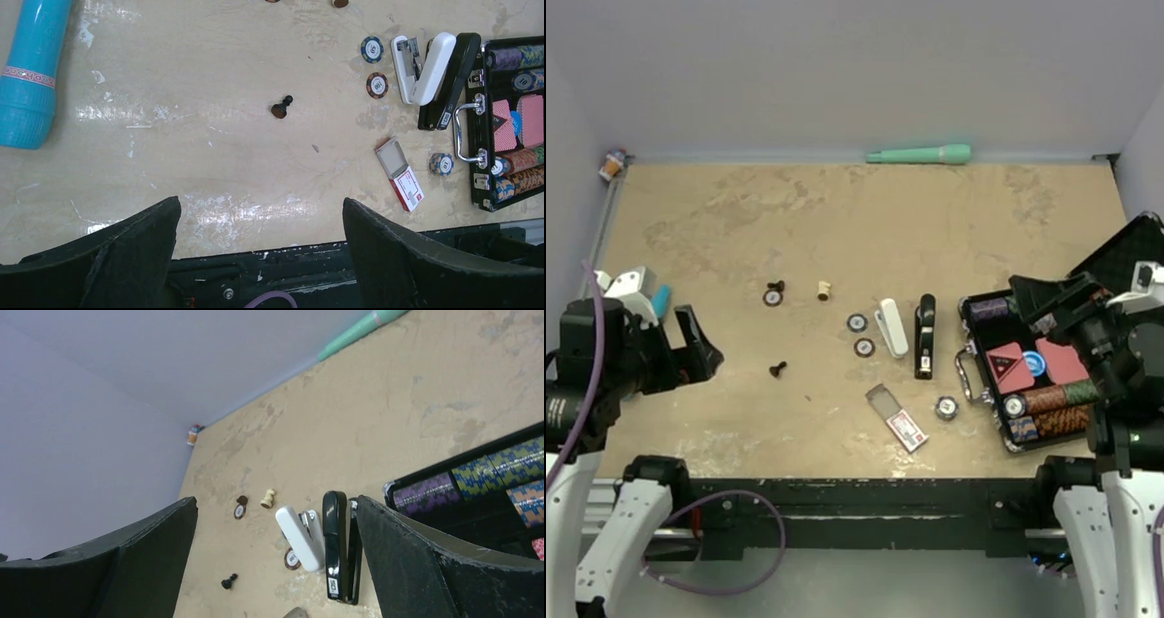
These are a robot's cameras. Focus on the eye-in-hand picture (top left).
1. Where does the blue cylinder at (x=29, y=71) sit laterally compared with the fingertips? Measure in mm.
212 to the left
